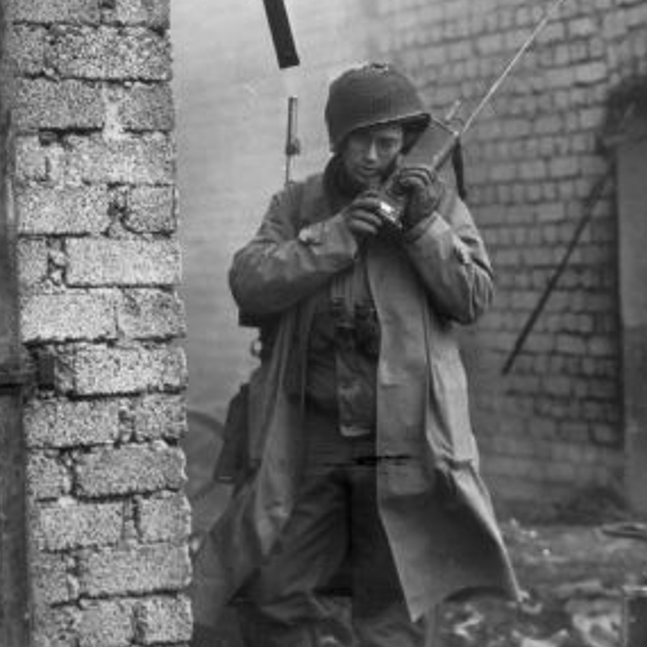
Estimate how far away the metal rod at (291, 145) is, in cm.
607.6
